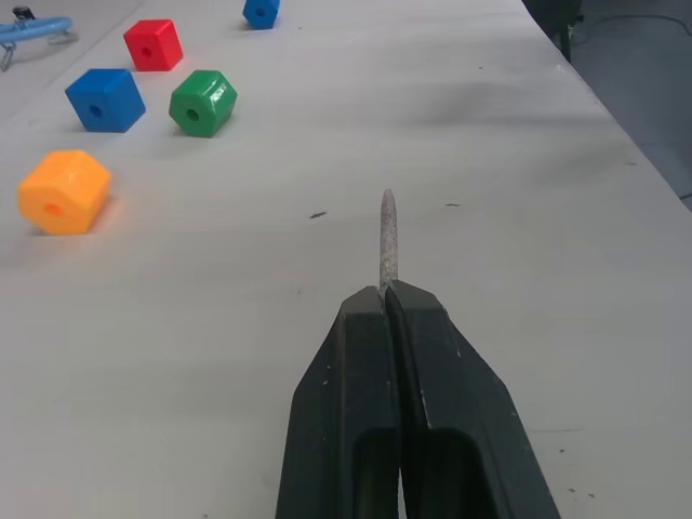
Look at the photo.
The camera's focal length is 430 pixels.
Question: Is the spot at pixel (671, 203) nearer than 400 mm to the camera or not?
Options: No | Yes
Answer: Yes

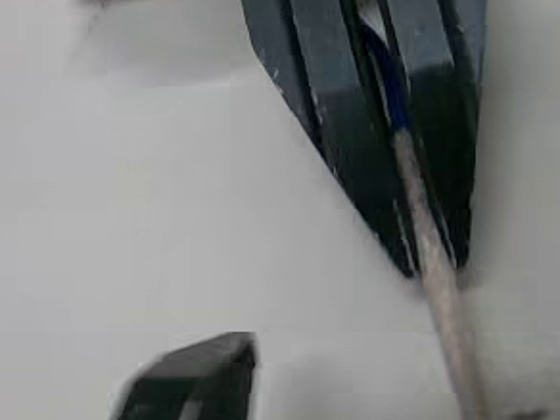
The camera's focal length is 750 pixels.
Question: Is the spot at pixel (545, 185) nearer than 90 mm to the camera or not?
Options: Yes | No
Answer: No

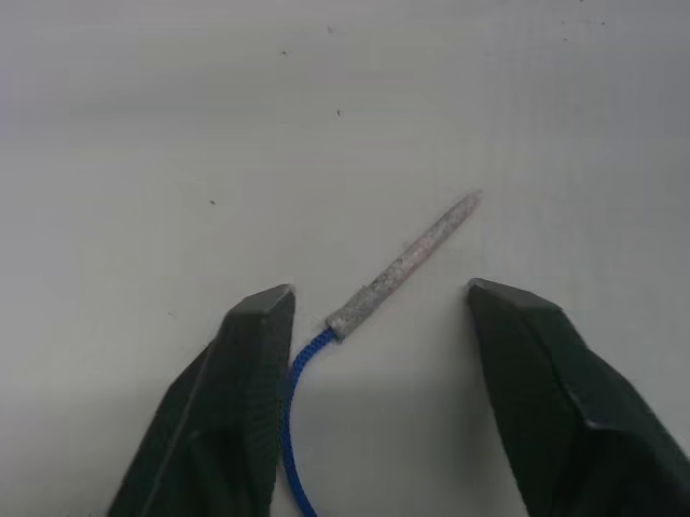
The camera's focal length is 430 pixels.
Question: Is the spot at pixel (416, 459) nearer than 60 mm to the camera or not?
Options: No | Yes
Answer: No

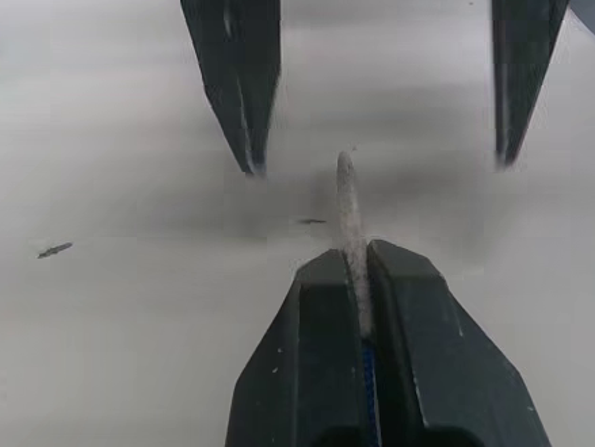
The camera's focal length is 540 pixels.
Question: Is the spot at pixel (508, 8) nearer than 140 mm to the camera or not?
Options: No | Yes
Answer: Yes

